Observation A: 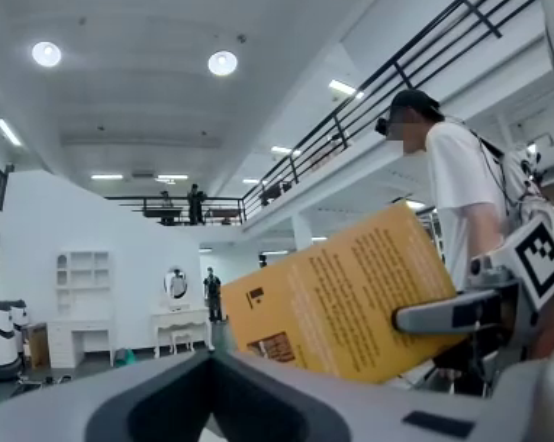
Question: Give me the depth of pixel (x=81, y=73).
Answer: 3.17 metres

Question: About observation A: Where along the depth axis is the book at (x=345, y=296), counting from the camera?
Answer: 0.20 metres

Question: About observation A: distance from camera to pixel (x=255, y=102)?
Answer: 5.68 metres

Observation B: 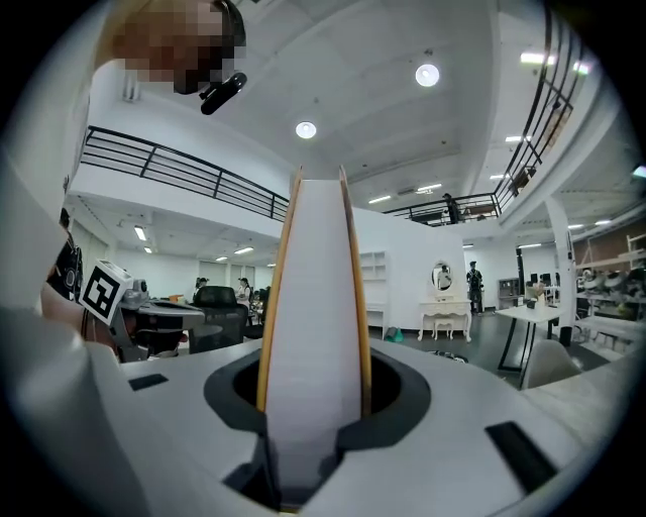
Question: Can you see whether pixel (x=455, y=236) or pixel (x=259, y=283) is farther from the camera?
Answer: pixel (x=259, y=283)

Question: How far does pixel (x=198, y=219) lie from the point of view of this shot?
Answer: 2.32 metres

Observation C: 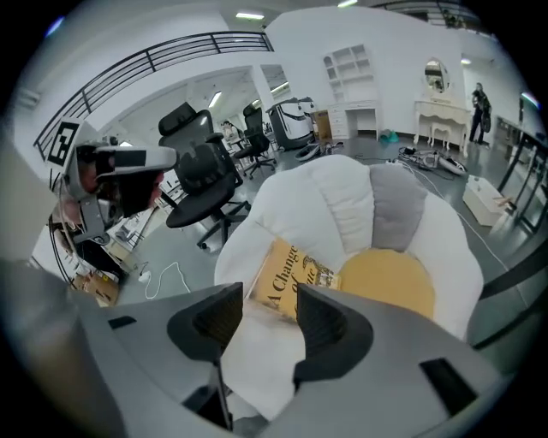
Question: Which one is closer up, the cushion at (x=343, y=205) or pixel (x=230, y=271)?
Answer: pixel (x=230, y=271)

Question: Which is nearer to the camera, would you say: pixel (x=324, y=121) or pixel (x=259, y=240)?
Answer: pixel (x=259, y=240)

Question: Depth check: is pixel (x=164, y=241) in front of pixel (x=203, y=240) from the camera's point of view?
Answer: no

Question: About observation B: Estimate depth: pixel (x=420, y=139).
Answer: 3.89 metres

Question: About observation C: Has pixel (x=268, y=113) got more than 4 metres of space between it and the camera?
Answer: no

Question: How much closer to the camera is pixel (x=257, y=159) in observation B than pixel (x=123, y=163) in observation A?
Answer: 2.80 metres

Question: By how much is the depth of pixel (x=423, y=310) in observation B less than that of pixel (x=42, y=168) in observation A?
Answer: 1.53 metres

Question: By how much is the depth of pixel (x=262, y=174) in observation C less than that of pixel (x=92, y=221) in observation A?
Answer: 0.89 metres

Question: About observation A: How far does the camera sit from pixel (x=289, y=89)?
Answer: 4.84 metres

